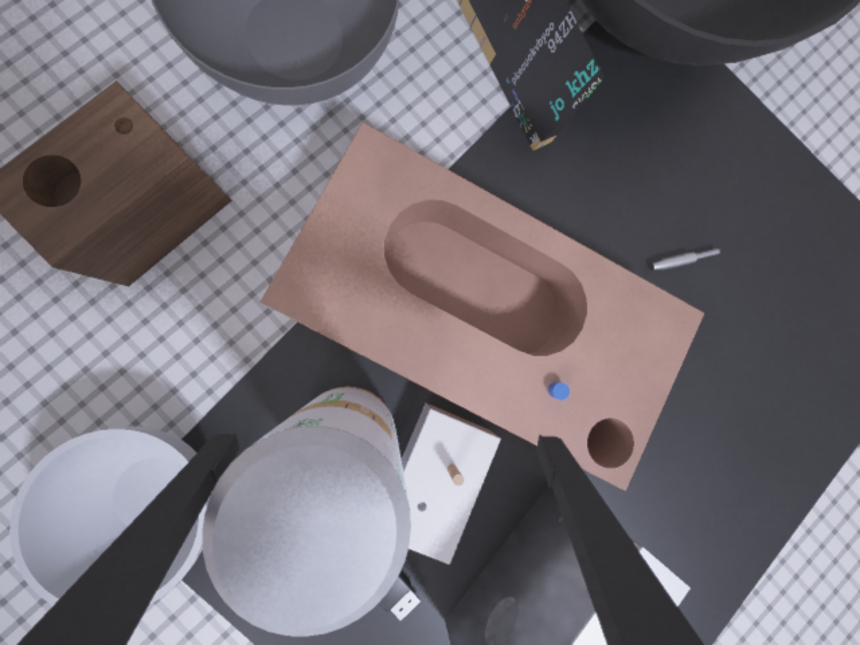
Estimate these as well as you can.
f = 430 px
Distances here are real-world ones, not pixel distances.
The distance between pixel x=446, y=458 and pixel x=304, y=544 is 5 inches.
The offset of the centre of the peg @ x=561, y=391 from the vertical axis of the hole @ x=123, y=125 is 9 inches.
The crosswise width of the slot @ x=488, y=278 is 2 inches.
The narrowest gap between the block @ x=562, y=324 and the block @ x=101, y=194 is 2 inches.
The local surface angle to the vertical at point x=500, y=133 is 90°.
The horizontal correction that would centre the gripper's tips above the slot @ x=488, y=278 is 3 inches.
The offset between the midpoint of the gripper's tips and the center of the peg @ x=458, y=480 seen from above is 2 inches.
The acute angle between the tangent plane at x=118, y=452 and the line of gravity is 43°.
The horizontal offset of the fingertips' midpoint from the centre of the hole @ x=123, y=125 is 7 inches.
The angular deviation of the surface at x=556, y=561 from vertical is 0°.
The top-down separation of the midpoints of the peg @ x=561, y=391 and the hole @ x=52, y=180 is 9 inches.
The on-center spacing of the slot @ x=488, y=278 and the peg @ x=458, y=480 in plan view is 4 inches.
